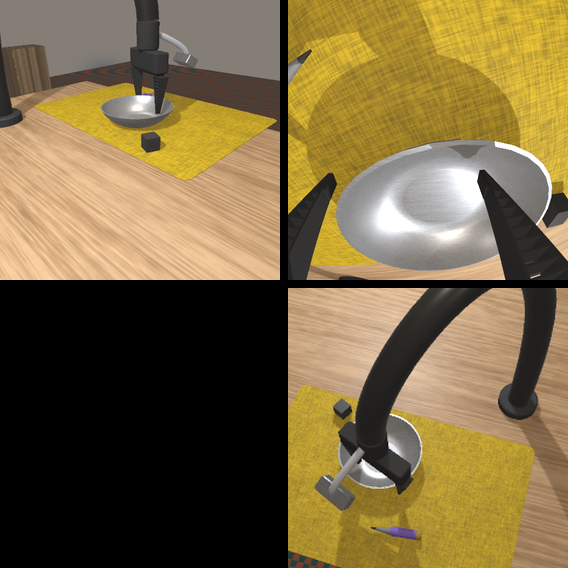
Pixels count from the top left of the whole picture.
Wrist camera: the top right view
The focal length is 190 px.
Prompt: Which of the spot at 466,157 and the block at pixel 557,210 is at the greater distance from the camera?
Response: the block at pixel 557,210

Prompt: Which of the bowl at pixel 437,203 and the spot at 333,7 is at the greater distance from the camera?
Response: the bowl at pixel 437,203

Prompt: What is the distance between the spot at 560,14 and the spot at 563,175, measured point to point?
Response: 0.163 m

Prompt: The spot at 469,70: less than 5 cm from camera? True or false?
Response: false

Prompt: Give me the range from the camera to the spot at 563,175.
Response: 0.177 m

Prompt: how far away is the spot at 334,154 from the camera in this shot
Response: 0.141 m

